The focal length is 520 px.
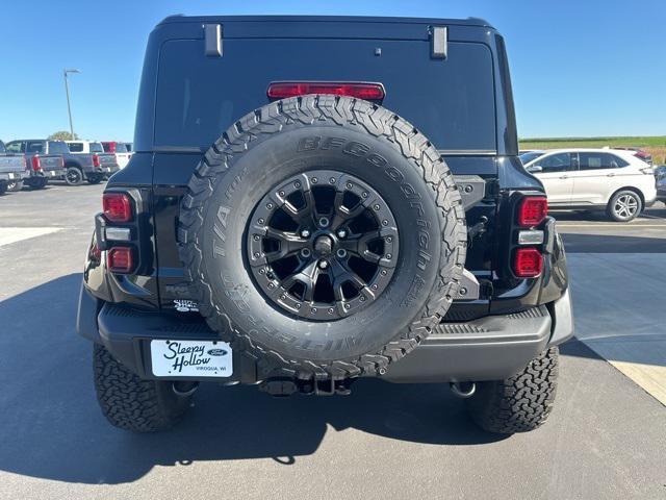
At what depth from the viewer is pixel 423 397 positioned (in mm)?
3330

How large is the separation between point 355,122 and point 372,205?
31 cm

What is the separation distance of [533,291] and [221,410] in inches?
77.0

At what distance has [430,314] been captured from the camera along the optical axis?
6.54 feet

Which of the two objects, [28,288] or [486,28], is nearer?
[486,28]

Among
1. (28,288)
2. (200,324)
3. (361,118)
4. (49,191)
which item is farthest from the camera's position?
(49,191)

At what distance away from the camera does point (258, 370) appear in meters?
2.18

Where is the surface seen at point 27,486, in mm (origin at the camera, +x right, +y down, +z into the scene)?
(-1449, 1123, 2457)

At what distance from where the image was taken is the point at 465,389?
8.12ft

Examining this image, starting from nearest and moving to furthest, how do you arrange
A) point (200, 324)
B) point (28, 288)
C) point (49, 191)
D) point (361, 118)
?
point (361, 118)
point (200, 324)
point (28, 288)
point (49, 191)

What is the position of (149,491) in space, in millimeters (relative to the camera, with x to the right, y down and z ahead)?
(-861, 1129, 2428)

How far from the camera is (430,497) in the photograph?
2.38 metres

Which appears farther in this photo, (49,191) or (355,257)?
(49,191)

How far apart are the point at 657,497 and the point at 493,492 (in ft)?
2.39

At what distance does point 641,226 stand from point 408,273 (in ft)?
35.9

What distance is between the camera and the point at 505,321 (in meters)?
2.29

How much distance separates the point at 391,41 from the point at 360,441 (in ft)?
6.81

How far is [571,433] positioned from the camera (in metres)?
2.89

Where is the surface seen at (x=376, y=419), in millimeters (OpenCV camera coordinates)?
(256, 1003, 3070)

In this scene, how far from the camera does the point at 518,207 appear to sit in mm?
2221

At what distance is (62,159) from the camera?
67.3 ft

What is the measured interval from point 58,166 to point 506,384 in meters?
21.2
